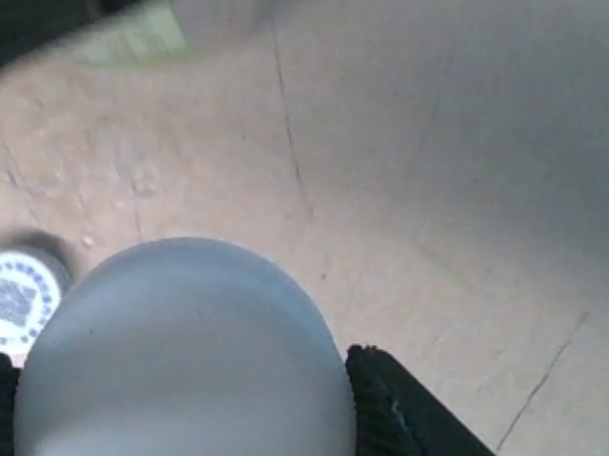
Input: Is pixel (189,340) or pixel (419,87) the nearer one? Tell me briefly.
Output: Of pixel (189,340) and pixel (419,87), the shallower in depth is pixel (189,340).
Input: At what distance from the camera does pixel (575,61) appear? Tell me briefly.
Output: The z-distance from the camera to pixel (575,61) is 23.6 cm.
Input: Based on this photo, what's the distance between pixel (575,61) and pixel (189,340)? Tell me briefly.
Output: Going straight from pixel (575,61) to pixel (189,340) covers 18.0 cm.
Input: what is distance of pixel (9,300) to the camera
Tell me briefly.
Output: From the lens, pixel (9,300) is about 21.6 cm away.
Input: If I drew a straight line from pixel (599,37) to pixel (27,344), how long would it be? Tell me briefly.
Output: Pixel (599,37) and pixel (27,344) are 18.5 cm apart.
